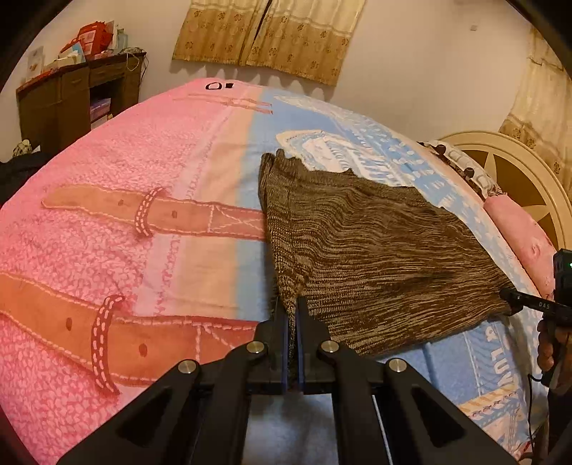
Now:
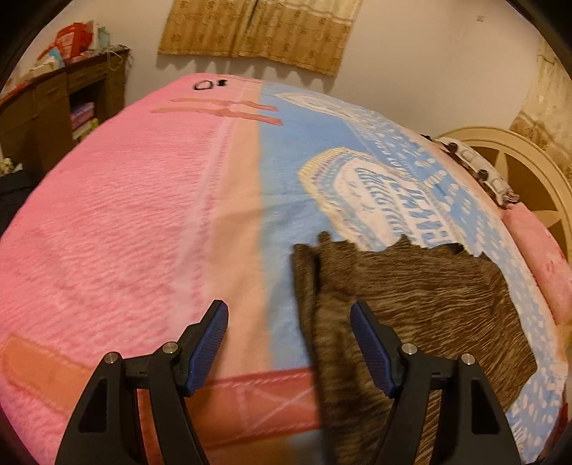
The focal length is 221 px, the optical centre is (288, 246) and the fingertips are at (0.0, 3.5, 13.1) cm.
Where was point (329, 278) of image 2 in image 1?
[280, 168]
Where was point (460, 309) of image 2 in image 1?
[395, 211]
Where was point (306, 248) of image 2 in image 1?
[268, 154]
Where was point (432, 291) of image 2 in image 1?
[366, 195]
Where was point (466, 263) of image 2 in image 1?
[407, 192]
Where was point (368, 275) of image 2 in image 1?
[310, 175]
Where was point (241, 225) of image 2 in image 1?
[232, 149]
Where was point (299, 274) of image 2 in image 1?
[262, 166]
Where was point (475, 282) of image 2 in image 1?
[416, 205]
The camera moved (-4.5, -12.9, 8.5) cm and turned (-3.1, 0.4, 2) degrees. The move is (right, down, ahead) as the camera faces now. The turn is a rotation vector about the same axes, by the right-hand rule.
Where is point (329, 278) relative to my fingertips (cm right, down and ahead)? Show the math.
Match in image 1: (280, 168)
Lens distortion: small
With the camera's turn undone = (280, 168) rotated by (3.1, -0.4, -2) degrees = (275, 155)
Parallax in y = 155 - 278 = -123 px
Pixels from centre = 155 - 246 = -91 px
Depth = (focal length * move down - pixels from centre * move ahead) / parallax = (221 * (-12.9) - (-91) * 8.5) / (-123) = (-2850.9 - (-773.5)) / (-123) = -2077.4 / (-123) = 16.9 cm
Right of the camera = (x - centre x) * depth / focal length = (329 - 288) * 16.9 / 221 = 3.1 cm
Down from the camera = (y - centre y) * depth / focal length = (278 - 246) * 16.9 / 221 = 2.4 cm
Offset = (right, down, depth) - fingertips = (3.1, 2.4, 16.9) - (0.0, 3.5, 13.1) = (3.1, -1.1, 3.8) cm
Between the fingers? no
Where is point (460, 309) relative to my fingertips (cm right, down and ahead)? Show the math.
Match in image 1: (395, 211)
Lens distortion: too large to triangulate
Depth by eye: about 17.5 cm
Right of the camera: about 18.4 cm
Down from the camera: about 6.7 cm
Offset = (right, down, depth) - fingertips = (18.4, 6.7, 17.5) - (0.0, 3.5, 13.1) = (18.4, 3.2, 4.4) cm
Between the fingers? no
